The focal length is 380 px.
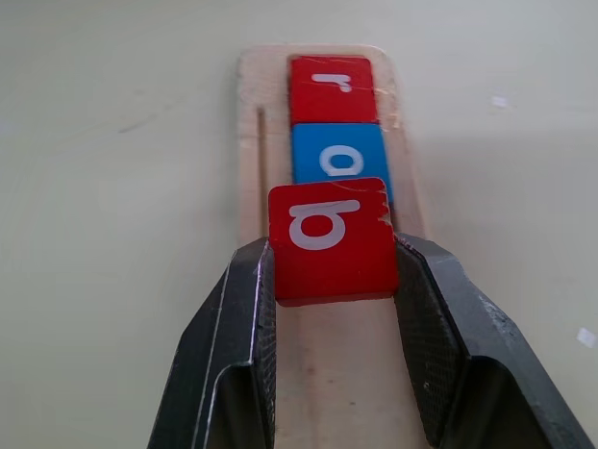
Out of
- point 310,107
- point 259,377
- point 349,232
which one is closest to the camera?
point 259,377

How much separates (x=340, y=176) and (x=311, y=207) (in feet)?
0.089

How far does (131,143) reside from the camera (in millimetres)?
132

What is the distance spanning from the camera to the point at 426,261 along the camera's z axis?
0.078m

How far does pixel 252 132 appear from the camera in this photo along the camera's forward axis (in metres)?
0.131

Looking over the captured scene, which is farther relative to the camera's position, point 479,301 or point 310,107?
point 310,107

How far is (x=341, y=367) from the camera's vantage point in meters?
0.102

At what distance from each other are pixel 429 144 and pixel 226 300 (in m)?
0.099

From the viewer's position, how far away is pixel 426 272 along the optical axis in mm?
75

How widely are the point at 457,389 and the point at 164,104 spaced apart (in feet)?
0.425

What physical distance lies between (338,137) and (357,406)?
8.3 centimetres

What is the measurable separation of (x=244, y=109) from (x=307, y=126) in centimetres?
2.4

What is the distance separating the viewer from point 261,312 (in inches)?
2.69

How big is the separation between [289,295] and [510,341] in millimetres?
48

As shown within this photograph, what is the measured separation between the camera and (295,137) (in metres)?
0.128

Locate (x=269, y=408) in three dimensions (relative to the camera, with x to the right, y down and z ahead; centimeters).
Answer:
(-0.5, 3.3, 6.7)

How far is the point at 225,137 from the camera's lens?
0.134 m

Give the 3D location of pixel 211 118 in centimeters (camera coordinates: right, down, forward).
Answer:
(-3.2, -3.8, 13.7)

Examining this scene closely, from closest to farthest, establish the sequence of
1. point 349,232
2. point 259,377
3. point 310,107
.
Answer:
point 259,377 → point 349,232 → point 310,107

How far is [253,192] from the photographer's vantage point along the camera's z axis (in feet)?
0.402

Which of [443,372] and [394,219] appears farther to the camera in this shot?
[394,219]

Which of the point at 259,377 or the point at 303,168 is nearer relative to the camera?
the point at 259,377

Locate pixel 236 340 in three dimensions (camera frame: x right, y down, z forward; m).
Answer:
(-0.010, 0.019, 0.062)
